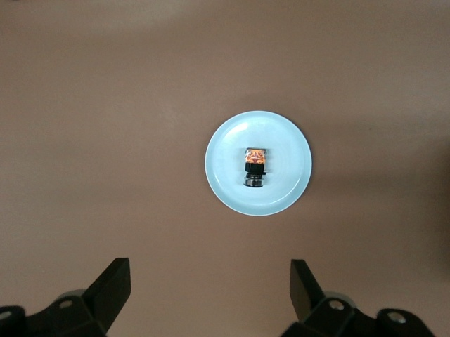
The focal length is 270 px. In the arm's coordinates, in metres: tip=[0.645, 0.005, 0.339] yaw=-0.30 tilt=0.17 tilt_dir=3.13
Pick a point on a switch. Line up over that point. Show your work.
Switch: at (254, 168)
Spot straight below the gripper: (251, 182)
Offset right in the picture ≈ 0.005 m
Offset up in the picture ≈ 0.026 m
Picture right, in the arm's axes = (cos(yaw), sin(yaw)) = (cos(-0.30), sin(-0.30)) = (0.955, -0.296)
Picture up, in the arm's axes = (-sin(yaw), cos(yaw)) = (0.296, 0.955)
Move = offset right × picture right + offset up × picture up = 0.005 × (0.955, -0.296) + 0.026 × (0.296, 0.955) = (0.012, 0.023) m
New position = tip + move = (0.645, 0.005) + (0.012, 0.023) = (0.657, 0.028) m
Distance to move = √(0.012² + 0.023²) = 0.026 m
Lined up before the move (within 0.02 m)? 0.026 ≥ 0.02, so no
